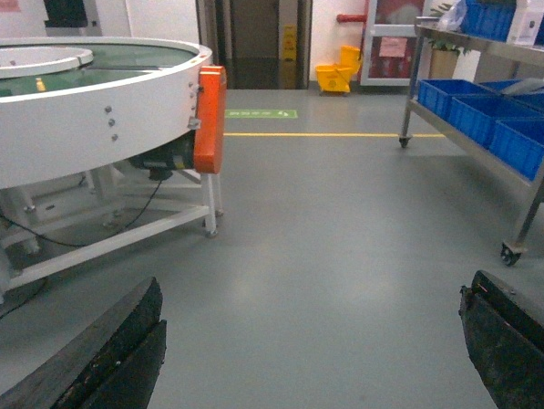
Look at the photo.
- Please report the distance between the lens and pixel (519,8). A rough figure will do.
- 171 cm
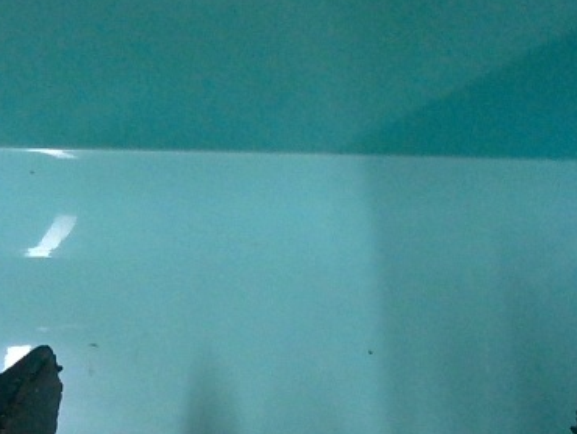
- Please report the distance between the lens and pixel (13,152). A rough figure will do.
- 17 cm
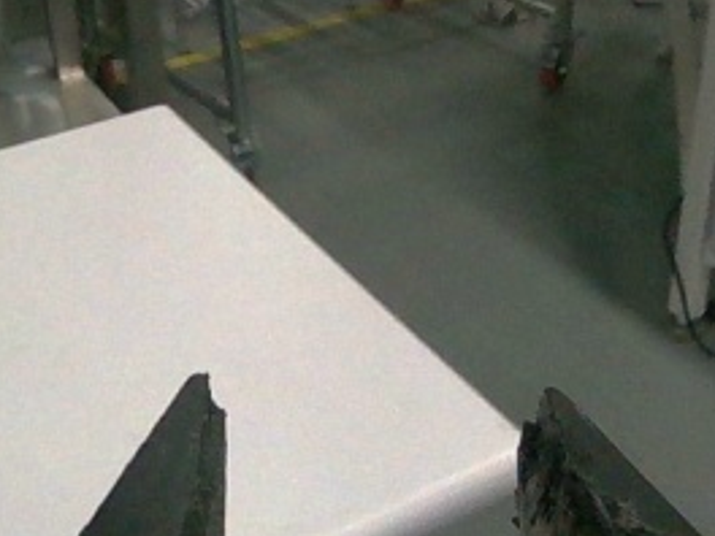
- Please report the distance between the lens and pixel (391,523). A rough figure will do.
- 51 cm
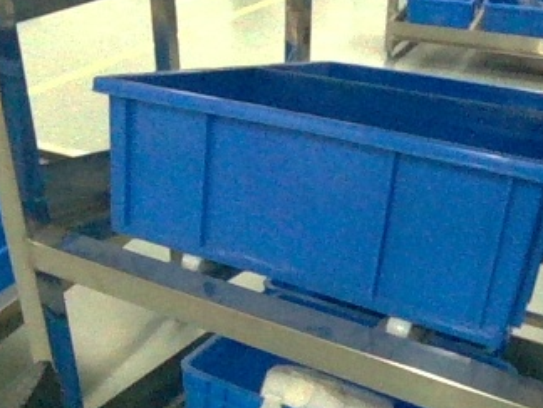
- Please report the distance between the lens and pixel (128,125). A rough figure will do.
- 72 cm
